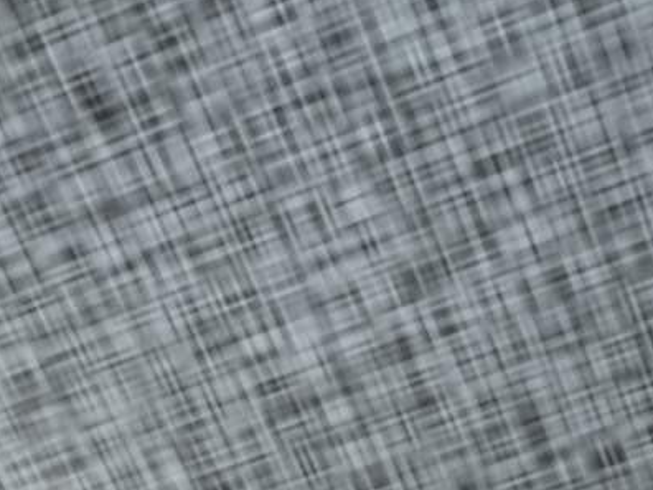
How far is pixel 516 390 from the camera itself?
404 millimetres

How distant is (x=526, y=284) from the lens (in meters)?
0.39

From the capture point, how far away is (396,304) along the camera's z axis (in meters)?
0.40

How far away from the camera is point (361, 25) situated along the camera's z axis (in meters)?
0.38

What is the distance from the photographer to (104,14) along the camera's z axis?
15.52 inches

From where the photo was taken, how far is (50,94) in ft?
1.33
